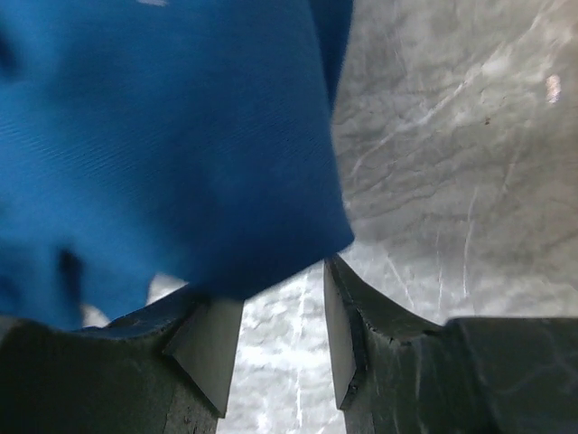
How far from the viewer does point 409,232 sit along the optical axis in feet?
0.50

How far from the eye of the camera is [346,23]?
0.425 feet

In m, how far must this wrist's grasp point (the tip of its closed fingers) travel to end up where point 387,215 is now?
0.05

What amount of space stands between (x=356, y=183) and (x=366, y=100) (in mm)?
34

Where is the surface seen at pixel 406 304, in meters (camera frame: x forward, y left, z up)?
(0.165, -0.051, -0.041)

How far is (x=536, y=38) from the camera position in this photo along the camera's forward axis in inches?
4.51

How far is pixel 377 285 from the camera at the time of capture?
166 mm

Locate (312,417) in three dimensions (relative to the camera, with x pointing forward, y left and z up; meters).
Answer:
(0.213, -0.010, -0.122)

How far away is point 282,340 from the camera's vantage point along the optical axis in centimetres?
19.8

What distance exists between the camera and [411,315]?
0.08 metres

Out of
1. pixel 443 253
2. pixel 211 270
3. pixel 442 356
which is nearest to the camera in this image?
pixel 442 356

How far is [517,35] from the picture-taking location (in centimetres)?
11.6

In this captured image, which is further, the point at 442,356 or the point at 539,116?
the point at 539,116

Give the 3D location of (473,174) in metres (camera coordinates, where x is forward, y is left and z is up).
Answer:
(0.135, -0.068, 0.016)

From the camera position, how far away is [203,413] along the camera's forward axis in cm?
8.8

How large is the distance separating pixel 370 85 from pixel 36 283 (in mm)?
245

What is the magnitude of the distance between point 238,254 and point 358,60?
3.39 inches

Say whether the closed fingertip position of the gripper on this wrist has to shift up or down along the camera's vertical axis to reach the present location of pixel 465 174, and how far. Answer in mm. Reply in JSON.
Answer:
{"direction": "up", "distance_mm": 34}

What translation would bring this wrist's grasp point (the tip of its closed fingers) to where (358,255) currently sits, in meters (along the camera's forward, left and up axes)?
(0.014, -0.034, 0.000)

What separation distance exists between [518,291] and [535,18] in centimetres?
10.2

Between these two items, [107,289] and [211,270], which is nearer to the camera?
[211,270]

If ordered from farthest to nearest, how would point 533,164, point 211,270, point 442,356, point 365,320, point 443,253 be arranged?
point 443,253 → point 533,164 → point 211,270 → point 365,320 → point 442,356

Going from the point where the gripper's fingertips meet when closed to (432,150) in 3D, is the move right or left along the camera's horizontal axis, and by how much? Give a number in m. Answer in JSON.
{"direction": "right", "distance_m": 0.058}

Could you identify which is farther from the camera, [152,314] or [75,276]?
[75,276]

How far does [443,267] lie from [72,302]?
0.23m

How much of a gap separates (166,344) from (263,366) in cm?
16.1

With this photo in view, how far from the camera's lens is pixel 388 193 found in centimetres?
14.9
